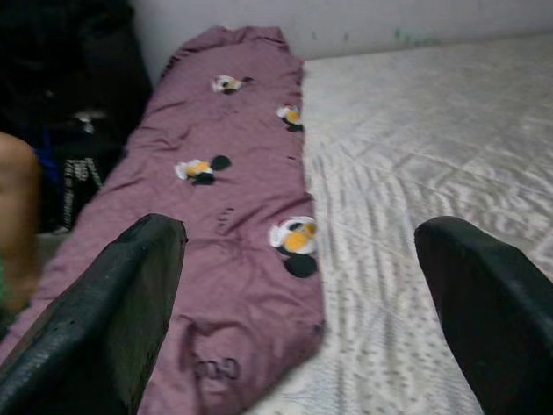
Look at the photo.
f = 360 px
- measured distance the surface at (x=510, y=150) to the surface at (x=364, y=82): 0.516m
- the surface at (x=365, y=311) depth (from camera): 0.516m
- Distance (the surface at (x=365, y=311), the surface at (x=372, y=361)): 0.074m
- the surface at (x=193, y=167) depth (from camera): 0.836m
